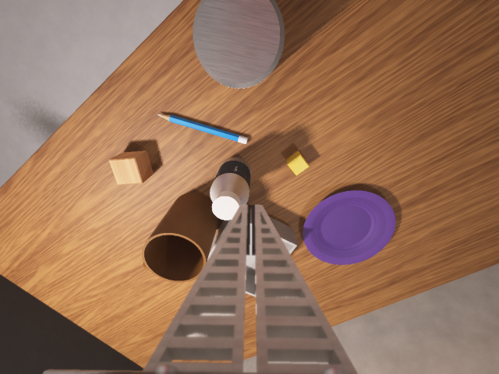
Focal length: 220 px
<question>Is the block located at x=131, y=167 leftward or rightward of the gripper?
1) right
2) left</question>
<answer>2</answer>
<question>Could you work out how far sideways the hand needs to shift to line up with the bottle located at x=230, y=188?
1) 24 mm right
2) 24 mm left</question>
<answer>2</answer>
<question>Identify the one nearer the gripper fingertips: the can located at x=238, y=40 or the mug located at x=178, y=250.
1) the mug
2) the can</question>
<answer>2</answer>
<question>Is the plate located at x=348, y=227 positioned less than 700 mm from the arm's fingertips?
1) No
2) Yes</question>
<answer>2</answer>
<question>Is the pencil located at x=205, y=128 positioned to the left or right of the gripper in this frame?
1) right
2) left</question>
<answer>2</answer>
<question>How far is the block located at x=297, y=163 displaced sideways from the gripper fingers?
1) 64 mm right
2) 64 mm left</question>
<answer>1</answer>
